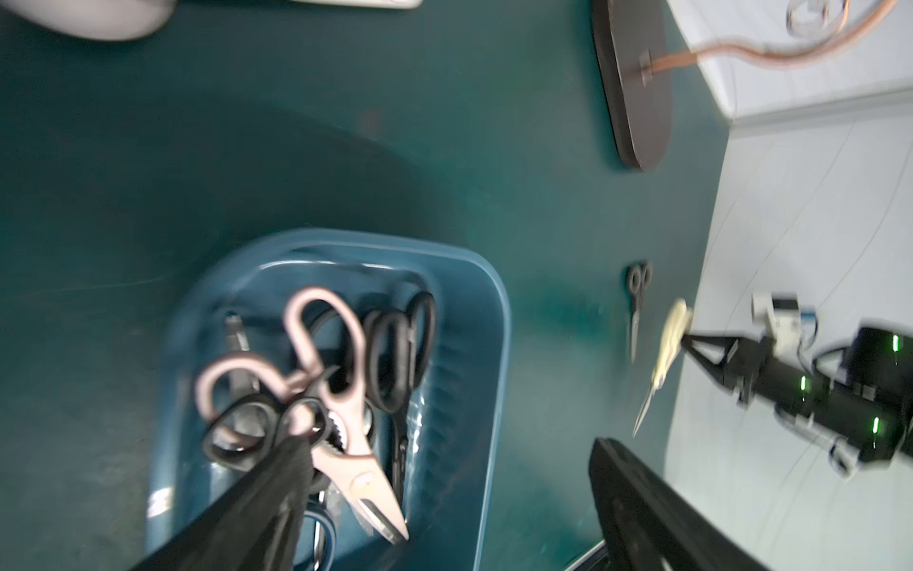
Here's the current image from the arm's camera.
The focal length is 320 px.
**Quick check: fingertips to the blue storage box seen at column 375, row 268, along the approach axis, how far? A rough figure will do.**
About 12 cm, forward only.

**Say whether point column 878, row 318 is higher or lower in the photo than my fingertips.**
In the photo, point column 878, row 318 appears higher than the fingertips.

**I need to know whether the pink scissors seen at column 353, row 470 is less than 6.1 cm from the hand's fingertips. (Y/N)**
N

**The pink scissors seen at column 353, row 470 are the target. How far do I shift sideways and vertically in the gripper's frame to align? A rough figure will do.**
The gripper should go 6 cm left and 9 cm down.

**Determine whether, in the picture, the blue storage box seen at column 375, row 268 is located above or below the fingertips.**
In the picture, the blue storage box seen at column 375, row 268 is above the fingertips.

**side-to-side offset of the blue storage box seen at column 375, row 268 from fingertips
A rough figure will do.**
5 cm left, roughly.

